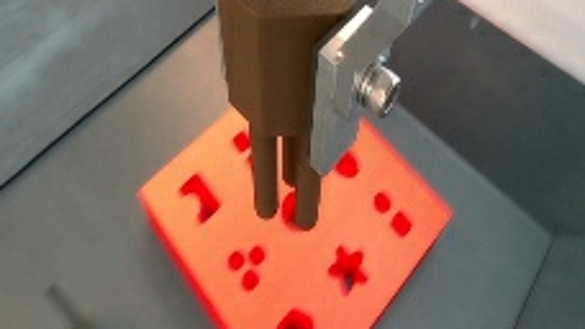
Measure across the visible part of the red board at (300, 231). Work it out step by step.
True size ≈ 23.6 cm
Edges: (211, 315), (392, 147)
Size in the image = √((392 − 211)² + (315 − 147)²) = 247 px
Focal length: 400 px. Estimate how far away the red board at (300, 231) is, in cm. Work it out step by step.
Depth = focal length × true size / size in the image = 400 × 23.6 / 247 = 38.2 cm
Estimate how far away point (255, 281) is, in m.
0.39
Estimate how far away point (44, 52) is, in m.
0.48
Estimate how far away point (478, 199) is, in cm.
48.1
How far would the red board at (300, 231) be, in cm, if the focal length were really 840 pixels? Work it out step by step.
Depth = focal length × true size / size in the image = 840 × 23.6 / 247 = 80.3 cm
